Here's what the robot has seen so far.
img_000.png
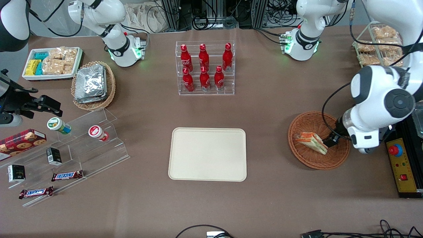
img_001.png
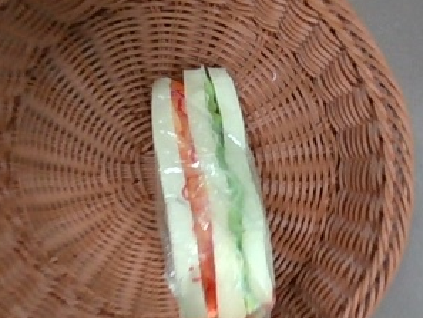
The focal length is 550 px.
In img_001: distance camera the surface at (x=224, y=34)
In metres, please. 0.339m
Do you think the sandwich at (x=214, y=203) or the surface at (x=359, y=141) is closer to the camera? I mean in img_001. the sandwich at (x=214, y=203)
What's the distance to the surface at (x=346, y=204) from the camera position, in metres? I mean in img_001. 0.340m
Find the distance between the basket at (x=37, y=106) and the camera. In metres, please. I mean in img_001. 0.361m
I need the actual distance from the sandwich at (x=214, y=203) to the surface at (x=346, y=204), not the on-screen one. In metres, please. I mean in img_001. 0.106m
